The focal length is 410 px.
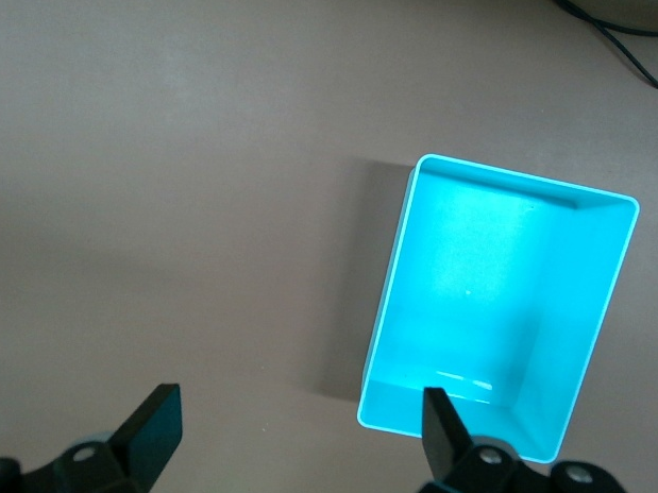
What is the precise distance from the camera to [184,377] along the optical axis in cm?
59.2

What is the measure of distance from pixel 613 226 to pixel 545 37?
0.807ft

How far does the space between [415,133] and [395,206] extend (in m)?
0.096

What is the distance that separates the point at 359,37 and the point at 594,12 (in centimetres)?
28.5

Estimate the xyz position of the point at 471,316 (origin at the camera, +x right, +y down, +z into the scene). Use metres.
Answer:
(0.194, 0.095, 0.556)

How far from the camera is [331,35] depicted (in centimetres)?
50.9

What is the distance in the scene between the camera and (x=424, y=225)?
54.0 cm

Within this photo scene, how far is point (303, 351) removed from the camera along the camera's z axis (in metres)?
0.577

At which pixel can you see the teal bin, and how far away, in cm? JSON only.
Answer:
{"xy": [501, 298], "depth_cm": 55.0}

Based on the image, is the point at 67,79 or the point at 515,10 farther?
the point at 67,79

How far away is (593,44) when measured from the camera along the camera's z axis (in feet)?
1.630

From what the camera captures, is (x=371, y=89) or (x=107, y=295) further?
(x=107, y=295)

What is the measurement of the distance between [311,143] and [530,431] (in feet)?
1.511

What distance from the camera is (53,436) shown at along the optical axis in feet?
2.023

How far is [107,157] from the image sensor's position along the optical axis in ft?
1.792

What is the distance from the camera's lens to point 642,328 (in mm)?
550

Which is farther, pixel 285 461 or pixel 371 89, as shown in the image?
pixel 285 461

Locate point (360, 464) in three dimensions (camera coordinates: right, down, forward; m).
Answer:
(0.047, 0.321, 0.601)
